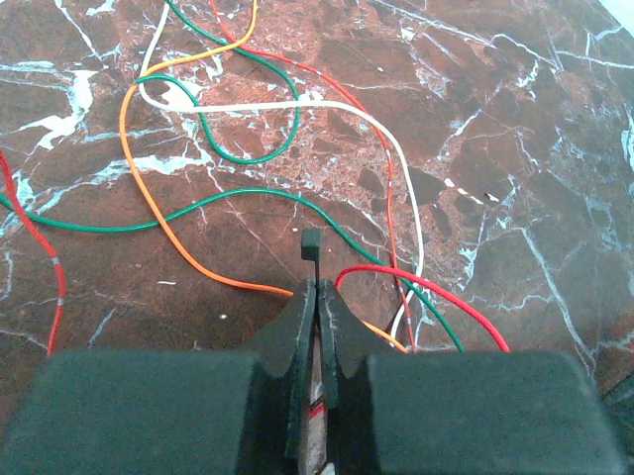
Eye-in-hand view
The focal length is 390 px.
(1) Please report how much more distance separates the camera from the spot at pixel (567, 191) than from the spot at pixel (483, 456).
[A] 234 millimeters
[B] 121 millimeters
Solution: A
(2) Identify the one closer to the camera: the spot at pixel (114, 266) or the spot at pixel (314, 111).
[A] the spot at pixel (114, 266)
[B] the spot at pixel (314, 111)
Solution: A
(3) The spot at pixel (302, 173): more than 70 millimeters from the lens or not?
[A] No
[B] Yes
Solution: B
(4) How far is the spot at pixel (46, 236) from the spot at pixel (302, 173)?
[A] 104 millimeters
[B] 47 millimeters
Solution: A
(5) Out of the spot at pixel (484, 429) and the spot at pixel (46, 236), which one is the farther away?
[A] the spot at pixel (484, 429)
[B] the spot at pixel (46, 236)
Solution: B
